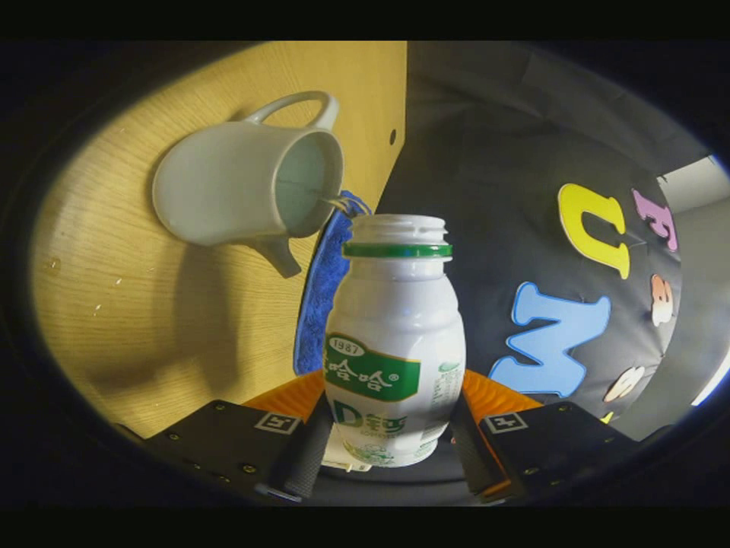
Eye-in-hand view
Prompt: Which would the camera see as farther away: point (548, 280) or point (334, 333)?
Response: Point (548, 280) is the farther one.

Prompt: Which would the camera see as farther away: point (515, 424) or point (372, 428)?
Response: Point (372, 428) is the farther one.

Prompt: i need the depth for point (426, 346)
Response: It's about 7.5 centimetres away.

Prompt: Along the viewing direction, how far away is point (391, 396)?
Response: Roughly 7.5 centimetres.

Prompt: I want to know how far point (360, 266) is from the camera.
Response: Approximately 8.4 centimetres.

